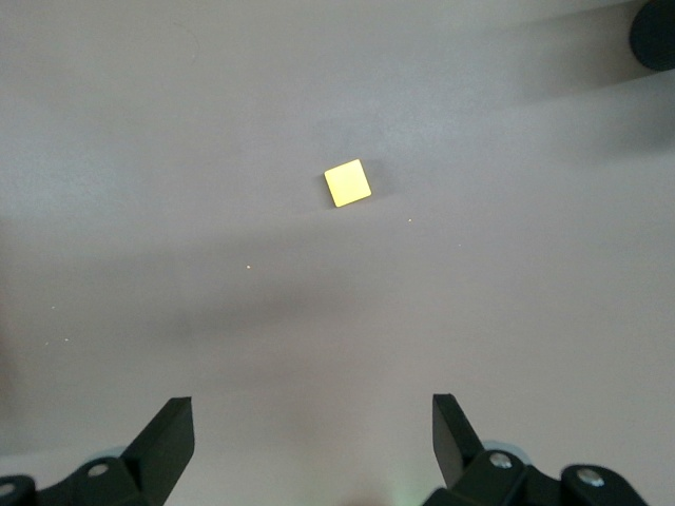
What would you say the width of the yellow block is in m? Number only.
0.05
